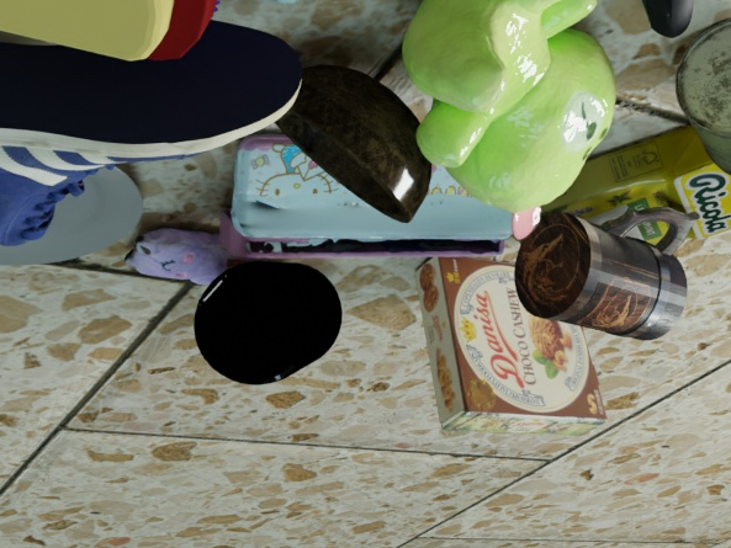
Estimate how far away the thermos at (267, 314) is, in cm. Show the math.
Opposite edges: (193, 322), (342, 322)
Real span parallel to the image plane ≈ 11.0 cm
Apparent span = 342 - 193 = 149 px
Focal length ≈ 1130 px
Distance from the camera = focal length · real span / apparent span = 1130 · 11.0 / 149 = 83.4 cm
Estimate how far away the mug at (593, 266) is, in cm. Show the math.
Opposite edges: (515, 273), (686, 273)
Real span parallel to the image plane ≈ 12.9 cm
Apparent span = 686 - 515 = 171 px
Distance from the camera = focal length · real span / apparent span = 1130 · 12.9 / 171 = 85.2 cm
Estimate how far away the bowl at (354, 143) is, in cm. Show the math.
Opposite edges: (299, 87), (429, 184)
Real span parallel to the image plane ≈ 10.2 cm
Apparent span = √((429 - 299)² + (184 - 87)²) = 162 px
Distance from the camera = focal length · real span / apparent span = 1130 · 10.2 / 162 = 71.1 cm
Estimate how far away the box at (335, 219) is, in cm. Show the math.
Opposite edges: (228, 211), (509, 213)
Real span parallel to the image plane ≈ 20.8 cm
Apparent span = √((509 - 228)² + (213 - 211)²) = 281 px
Distance from the camera = focal length · real span / apparent span = 1130 · 20.8 / 281 = 83.6 cm
